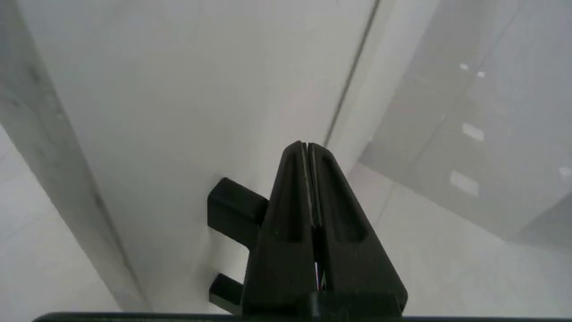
Seen from the camera, of pixel column 404, row 82 and pixel column 38, row 297 the further one is pixel column 404, row 82.
The z-distance from the camera to pixel column 382, row 207 is 106.0 centimeters.
Pixel column 508, row 215 lies at roughly 98.9 centimeters from the camera.
The depth of pixel column 511, row 165 is 90.1 centimeters.
The distance between the camera and pixel column 422, row 223 comes out to 103.3 centimeters.
Looking through the camera, pixel column 463, row 267 is about 91.8 centimeters away.
The actual distance between pixel column 382, row 207 and pixel column 463, row 267 is close to 30.7 centimeters.
